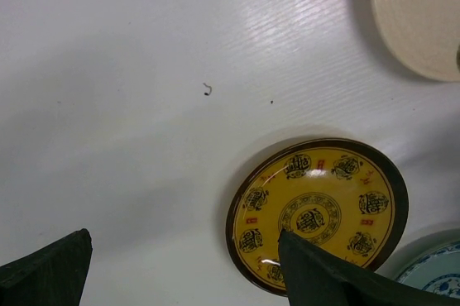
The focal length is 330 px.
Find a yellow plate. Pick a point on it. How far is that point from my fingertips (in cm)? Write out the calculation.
Where the fingertips would meet: at (183, 238), depth ≈ 14.9 cm
Yellow plate: at (333, 191), depth ≈ 27.1 cm
Forward = object depth - fingertip depth = 27.1 - 14.9 = 12.2 cm
Right of the fingertips ≈ 12.0 cm
Down from the fingertips ≈ -2.4 cm
Distance = sqrt(forward^2 + right^2 + down^2) = sqrt(12.2^2 + 12.0^2 + (-2.4)^2) = 17.3 cm
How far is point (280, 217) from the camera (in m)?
0.280
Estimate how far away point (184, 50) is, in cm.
22.7
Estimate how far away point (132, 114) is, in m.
0.245
